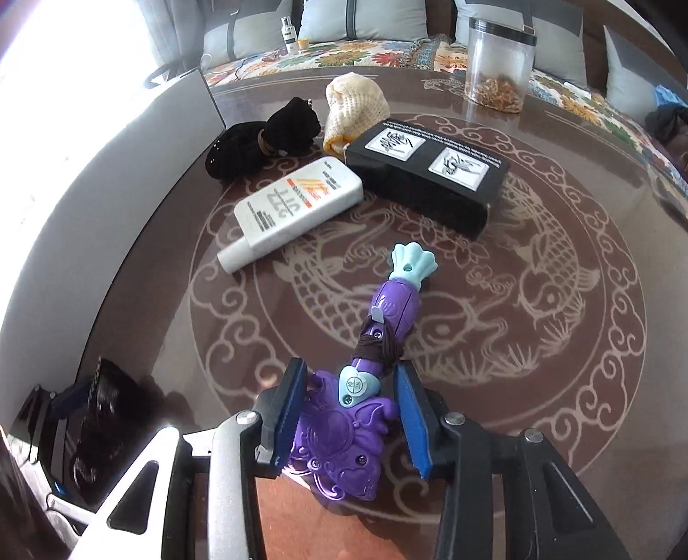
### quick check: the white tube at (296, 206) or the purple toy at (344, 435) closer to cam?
the purple toy

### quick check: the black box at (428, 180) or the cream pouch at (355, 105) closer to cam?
the black box

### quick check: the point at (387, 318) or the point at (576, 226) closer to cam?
the point at (387, 318)

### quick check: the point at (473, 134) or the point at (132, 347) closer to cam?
the point at (132, 347)

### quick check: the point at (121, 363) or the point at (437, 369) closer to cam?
the point at (437, 369)

